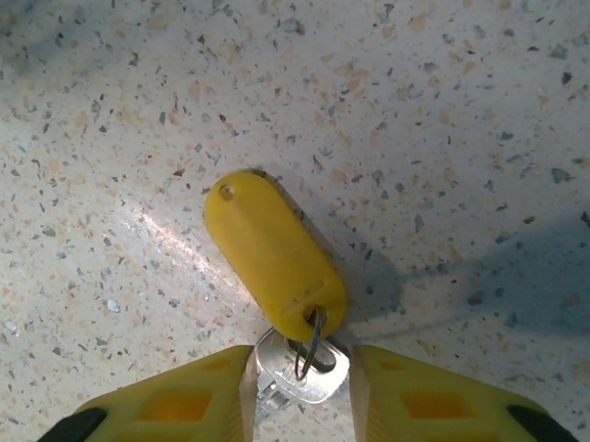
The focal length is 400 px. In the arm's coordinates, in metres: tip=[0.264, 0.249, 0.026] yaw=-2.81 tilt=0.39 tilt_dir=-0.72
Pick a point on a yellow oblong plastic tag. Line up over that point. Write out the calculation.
Yellow oblong plastic tag: at (270, 255)
Where the gripper would land: (309, 350)
Offset right in the picture ≈ -0.010 m
Offset up in the picture ≈ 0.023 m
Picture right, in the arm's axes = (cos(yaw), sin(yaw)) = (cos(-2.81), sin(-2.81)) = (-0.946, -0.326)
Picture up, in the arm's axes = (-sin(yaw), cos(yaw)) = (0.326, -0.946)
Move = offset right * picture right + offset up * picture up = -0.010 * (-0.946, -0.326) + 0.023 * (0.326, -0.946) = (0.017, -0.018) m
Goal = tip + move = (0.264, 0.249) + (0.017, -0.018) = (0.281, 0.231) m
Distance to move = sqrt(0.017^2 + (-0.018)^2) = 0.025 m
Lined up before the move (within 0.02 m)? 0.025 >= 0.02, so no
